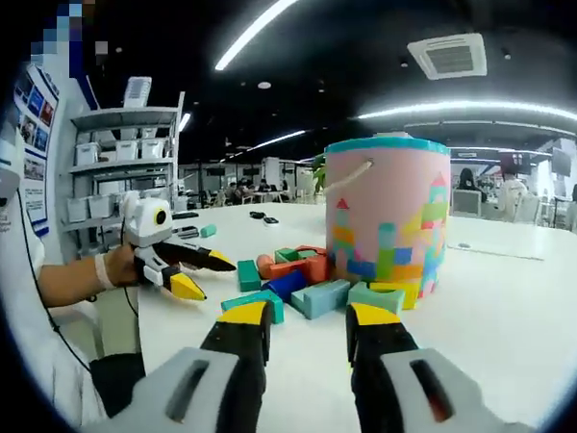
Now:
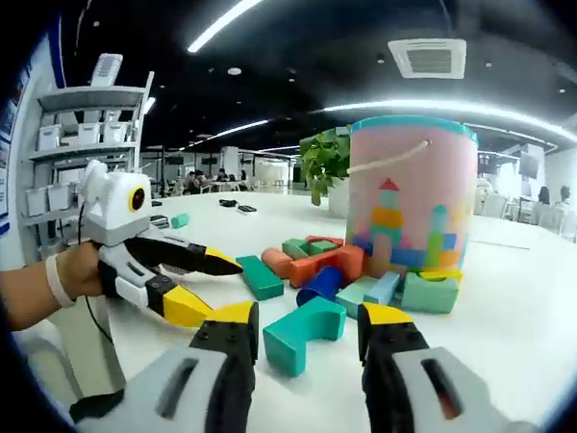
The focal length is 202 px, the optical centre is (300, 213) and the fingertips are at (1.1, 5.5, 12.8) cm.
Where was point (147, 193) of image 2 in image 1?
[168, 214]
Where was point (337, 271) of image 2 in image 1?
[300, 275]
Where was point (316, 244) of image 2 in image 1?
[301, 253]
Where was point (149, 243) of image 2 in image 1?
[171, 247]
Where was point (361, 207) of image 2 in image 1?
[329, 223]
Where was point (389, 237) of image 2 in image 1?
[345, 250]
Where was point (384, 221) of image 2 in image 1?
[340, 236]
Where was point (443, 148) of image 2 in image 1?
[389, 166]
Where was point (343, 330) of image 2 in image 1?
[283, 317]
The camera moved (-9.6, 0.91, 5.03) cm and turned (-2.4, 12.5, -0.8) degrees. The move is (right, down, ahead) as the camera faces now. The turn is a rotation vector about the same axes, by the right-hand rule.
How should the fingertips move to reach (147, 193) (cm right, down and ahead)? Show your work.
Match in image 1: (168, 214)
Lens distortion: noticeable, but triangulation still works here
Corrected for the turn = (168, 214) rotated by (2.4, -12.5, 0.8) degrees = (93, 202)
Parallax in x = 93 - 147 = -54 px
Pixels from centre = 93 - 300 = -207 px
Depth = (focal length * move right - pixels from centre * move ahead) / parallax = (202 * (-9.6) - (-207) * 5.03) / (-54) = (-1939.2 - (-1041.21)) / (-54) = -897.99 / (-54) = 16.6 cm
Right of the camera ≈ -15.9 cm
Down from the camera ≈ -2.0 cm
From the fingertips = (right, down, depth) - fingertips = (-15.9, -2.0, 16.6) - (1.1, 5.5, 12.8) = (-17.0, -7.5, 3.8) cm
Between the fingers? no
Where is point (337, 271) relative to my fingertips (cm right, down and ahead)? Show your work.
Match in image 1: (300, 275)
Lens distortion: small
Corrected for the turn = (300, 275) rotated by (2.4, -12.5, 0.8) degrees = (255, 267)
Parallax in x = 255 - 337 = -82 px
Pixels from centre = 255 - 300 = -45 px
Depth = (focal length * move right - pixels from centre * move ahead) / parallax = (202 * (-9.6) - (-45) * 5.03) / (-82) = (-1939.2 - (-226.35)) / (-82) = -1712.85 / (-82) = 20.9 cm
Right of the camera ≈ 4.0 cm
Down from the camera ≈ 6.3 cm
From the fingertips = (right, down, depth) - fingertips = (4.0, 6.3, 20.9) - (1.1, 5.5, 12.8) = (2.9, 0.8, 8.1) cm
Between the fingers? no
